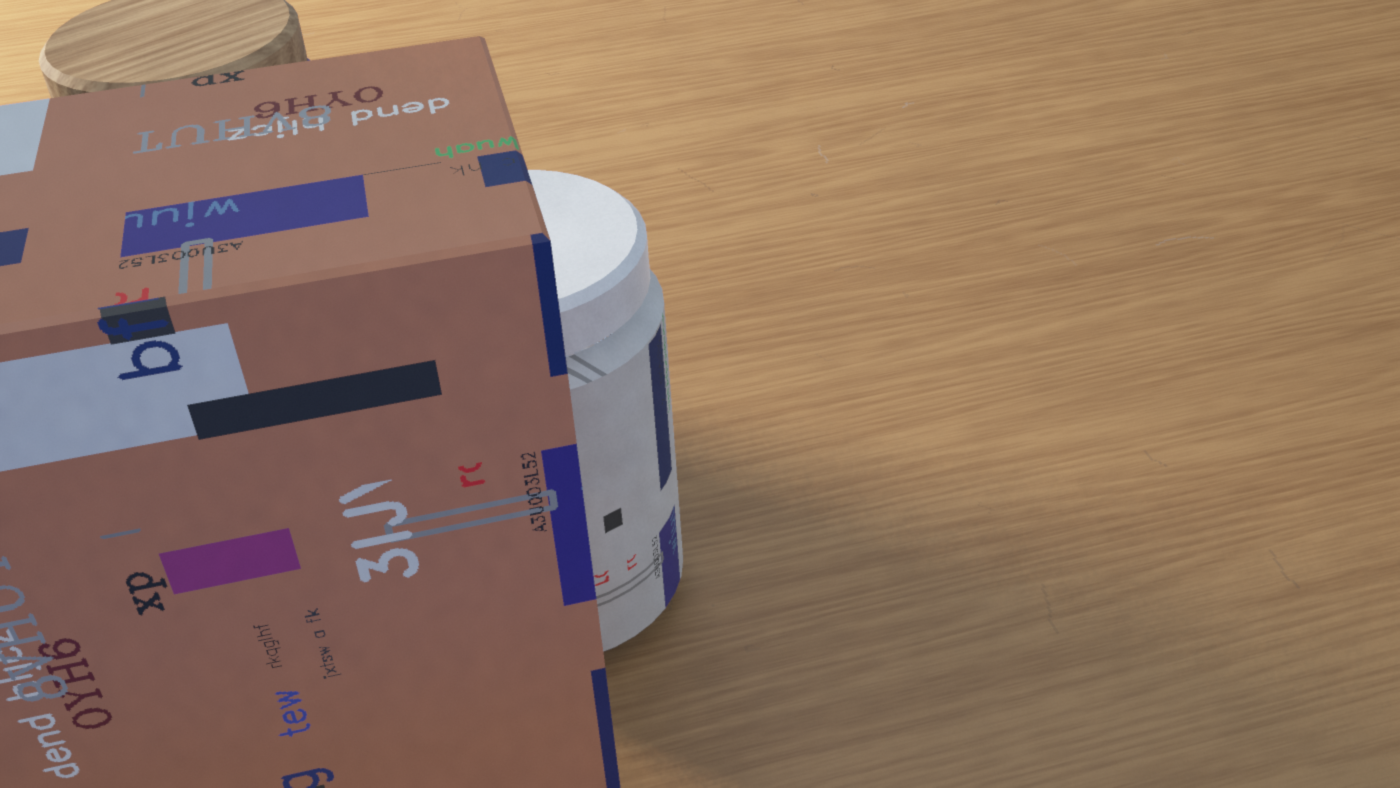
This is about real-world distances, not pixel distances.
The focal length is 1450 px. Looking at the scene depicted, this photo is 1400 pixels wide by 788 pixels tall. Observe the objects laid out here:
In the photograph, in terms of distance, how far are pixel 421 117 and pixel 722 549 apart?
0.22 meters

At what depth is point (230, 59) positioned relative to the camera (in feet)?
1.19

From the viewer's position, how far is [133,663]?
188 mm

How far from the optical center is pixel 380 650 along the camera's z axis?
0.648ft

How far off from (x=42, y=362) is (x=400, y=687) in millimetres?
69

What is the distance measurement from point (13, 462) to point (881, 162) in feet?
1.41

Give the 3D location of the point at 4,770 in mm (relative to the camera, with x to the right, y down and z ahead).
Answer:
(-93, 50, 194)

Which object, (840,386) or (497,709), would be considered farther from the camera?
(840,386)

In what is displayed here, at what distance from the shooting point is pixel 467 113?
0.19 meters

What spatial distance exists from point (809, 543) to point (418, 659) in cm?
20.6

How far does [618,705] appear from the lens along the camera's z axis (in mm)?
353

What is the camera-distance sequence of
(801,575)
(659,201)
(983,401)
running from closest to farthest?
1. (801,575)
2. (983,401)
3. (659,201)

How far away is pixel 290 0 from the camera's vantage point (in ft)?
2.33

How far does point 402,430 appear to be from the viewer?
17.7 cm

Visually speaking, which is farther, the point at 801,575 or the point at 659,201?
the point at 659,201

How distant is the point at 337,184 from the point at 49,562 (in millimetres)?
57

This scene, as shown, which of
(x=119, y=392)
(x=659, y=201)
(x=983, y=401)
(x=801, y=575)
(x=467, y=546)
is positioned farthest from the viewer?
(x=659, y=201)

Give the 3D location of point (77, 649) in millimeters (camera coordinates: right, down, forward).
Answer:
(-79, 32, 184)

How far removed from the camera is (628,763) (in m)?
0.34

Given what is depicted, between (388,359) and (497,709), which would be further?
(497,709)

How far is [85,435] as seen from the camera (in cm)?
16.6

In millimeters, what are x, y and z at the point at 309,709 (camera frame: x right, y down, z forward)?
(-54, 44, 201)

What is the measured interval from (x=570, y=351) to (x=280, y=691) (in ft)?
0.41
